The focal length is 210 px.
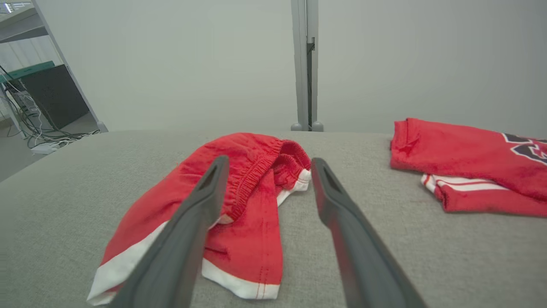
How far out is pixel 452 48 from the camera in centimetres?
48.7

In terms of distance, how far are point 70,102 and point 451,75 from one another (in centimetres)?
253.7

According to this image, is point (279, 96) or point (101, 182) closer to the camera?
point (101, 182)

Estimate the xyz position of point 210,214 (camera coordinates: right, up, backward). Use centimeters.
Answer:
(-2.4, -2.5, -8.1)

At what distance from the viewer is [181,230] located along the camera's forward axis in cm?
6.6

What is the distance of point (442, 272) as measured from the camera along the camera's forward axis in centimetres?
16.6

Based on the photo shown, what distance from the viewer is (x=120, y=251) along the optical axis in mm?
179

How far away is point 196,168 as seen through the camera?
8.49 inches

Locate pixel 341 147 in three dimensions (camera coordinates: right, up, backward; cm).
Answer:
(11.5, 0.7, -34.2)

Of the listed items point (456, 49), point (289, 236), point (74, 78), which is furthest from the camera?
point (74, 78)

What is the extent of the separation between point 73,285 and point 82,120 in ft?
7.140

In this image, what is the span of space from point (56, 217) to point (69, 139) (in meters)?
1.626

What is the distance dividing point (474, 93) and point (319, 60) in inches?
16.42

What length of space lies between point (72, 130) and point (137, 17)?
152.6cm

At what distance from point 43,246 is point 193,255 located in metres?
0.317

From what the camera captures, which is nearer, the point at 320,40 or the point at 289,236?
the point at 289,236

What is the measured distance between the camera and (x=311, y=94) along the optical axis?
0.645 meters

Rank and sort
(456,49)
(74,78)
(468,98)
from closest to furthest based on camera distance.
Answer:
(456,49)
(468,98)
(74,78)

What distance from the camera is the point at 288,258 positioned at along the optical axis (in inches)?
7.55

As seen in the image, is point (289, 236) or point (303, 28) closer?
point (289, 236)

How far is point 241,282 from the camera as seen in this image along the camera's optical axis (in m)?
0.161

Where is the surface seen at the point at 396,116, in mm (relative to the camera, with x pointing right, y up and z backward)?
(371, 103, -612)

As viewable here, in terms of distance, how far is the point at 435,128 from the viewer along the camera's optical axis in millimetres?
304
